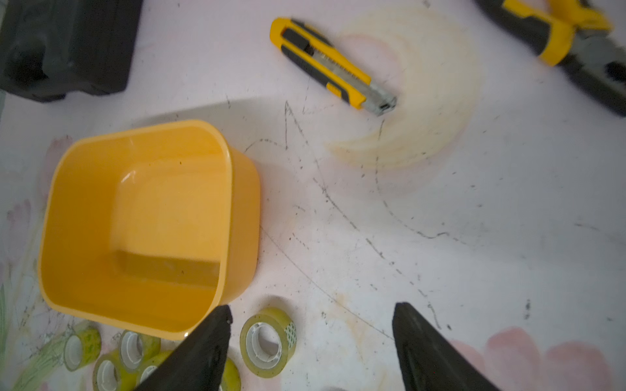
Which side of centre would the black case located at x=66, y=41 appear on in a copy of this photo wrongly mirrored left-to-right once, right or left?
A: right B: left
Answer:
A
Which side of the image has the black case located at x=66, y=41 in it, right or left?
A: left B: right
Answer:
A
